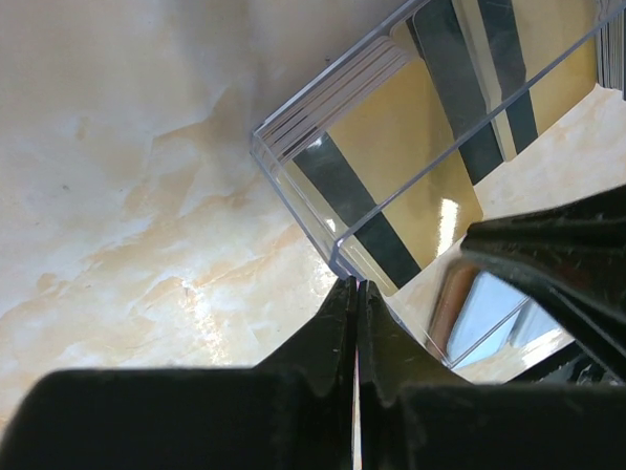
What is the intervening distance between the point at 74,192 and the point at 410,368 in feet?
0.357

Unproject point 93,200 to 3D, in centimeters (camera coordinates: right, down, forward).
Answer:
(-6.4, -1.0, 13.9)

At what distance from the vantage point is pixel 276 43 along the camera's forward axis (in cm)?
13.4

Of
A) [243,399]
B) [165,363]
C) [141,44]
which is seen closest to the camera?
[243,399]

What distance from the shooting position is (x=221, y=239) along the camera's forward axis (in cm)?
16.7

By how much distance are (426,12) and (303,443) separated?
13.7cm

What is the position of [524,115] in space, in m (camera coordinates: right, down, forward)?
(0.089, -0.050, 0.181)

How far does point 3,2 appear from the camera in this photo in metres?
0.104

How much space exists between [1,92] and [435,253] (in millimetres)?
150

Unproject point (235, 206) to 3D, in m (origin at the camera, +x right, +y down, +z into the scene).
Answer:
(-0.027, -0.010, 0.161)

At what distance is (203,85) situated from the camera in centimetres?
13.2

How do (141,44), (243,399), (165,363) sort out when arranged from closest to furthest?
1. (243,399)
2. (141,44)
3. (165,363)

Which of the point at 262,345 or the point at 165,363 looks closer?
the point at 165,363

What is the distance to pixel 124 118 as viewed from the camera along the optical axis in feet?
0.422

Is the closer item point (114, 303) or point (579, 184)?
point (114, 303)

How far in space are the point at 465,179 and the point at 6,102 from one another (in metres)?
0.143

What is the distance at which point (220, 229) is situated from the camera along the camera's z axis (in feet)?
0.537

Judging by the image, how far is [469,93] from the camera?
0.159 meters

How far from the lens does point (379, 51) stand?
0.135m

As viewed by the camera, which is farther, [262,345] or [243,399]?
[262,345]

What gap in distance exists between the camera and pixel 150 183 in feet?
0.469

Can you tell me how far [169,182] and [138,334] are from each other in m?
0.065

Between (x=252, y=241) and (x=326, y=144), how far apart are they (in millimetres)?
57
